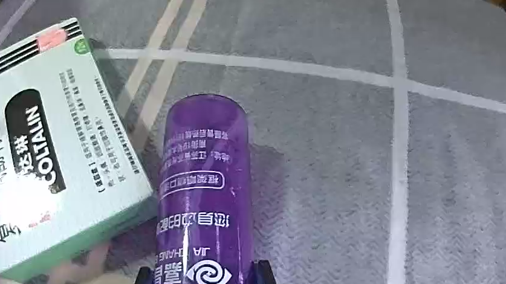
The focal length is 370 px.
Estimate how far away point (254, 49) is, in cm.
17.9
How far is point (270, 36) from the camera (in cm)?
18.3
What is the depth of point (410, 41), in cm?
17.4
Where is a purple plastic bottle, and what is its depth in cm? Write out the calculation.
Location: (204, 234)
Endpoints: (154, 282), (249, 281)
Size in the image = sqrt((249 - 154)^2 + (282 - 281)^2) = 95 px
Real size: about 2.8 cm
Depth = focal length * real size / size in the image = 370 * 2.8 / 95 = 10.9 cm
